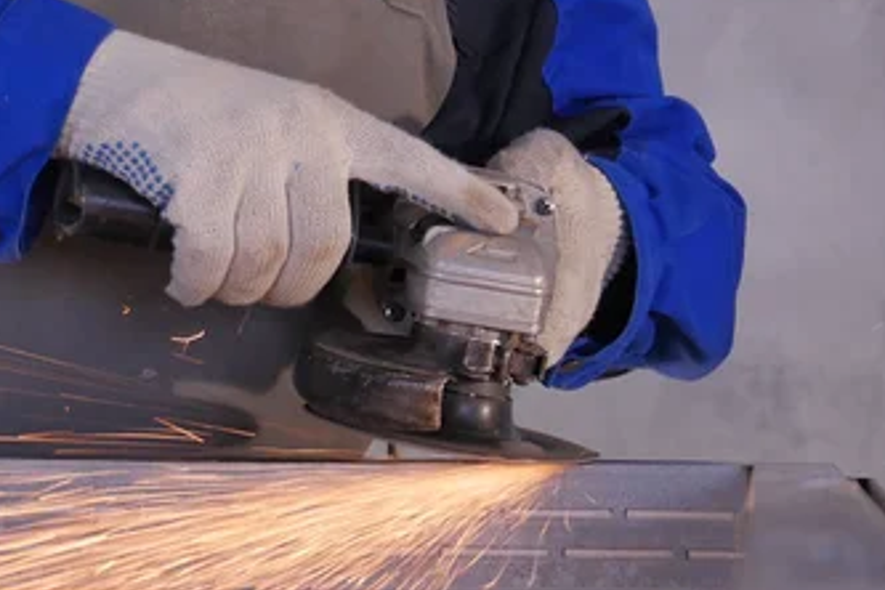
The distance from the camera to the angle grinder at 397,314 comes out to 109 centimeters.
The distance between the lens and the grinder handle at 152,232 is 104 centimeters.
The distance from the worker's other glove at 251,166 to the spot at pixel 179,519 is 16 centimeters.
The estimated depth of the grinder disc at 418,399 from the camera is 105 centimeters.
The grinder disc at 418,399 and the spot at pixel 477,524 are 10 centimeters apart.
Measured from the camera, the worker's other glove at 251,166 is 104 centimeters away.
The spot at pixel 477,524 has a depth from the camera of 97 centimeters.
